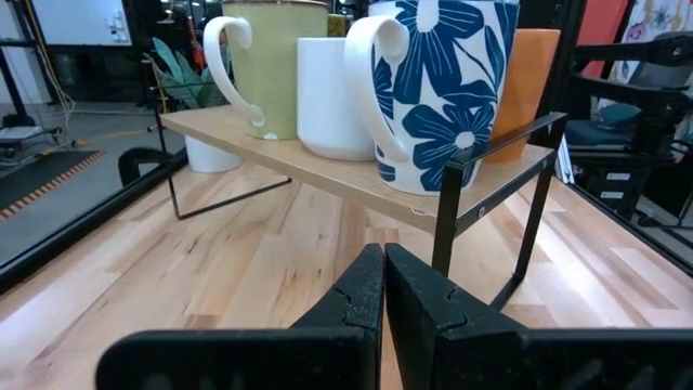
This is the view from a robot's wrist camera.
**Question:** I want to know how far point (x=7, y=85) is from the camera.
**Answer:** 3474 mm

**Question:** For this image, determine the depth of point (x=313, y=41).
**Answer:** 255 mm

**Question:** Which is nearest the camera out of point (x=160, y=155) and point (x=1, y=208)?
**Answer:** Point (x=160, y=155)

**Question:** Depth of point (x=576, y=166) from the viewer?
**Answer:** 746 mm

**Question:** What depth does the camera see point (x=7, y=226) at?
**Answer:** 2167 mm

